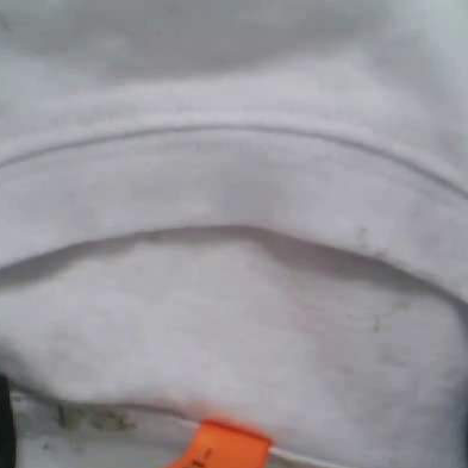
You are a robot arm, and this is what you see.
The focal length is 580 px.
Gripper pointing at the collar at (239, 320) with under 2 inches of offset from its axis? Yes
